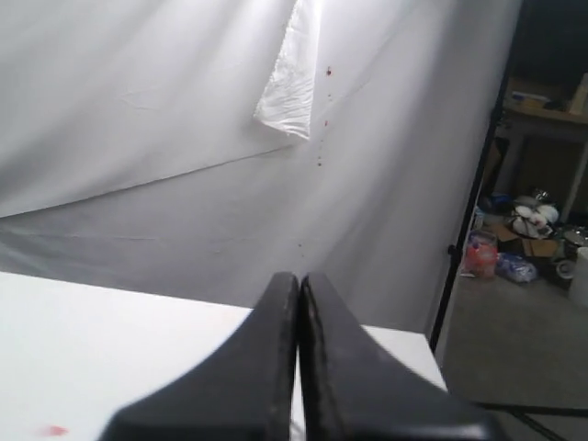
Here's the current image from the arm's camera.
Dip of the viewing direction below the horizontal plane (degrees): 19 deg
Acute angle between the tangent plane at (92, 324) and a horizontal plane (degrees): 0 deg
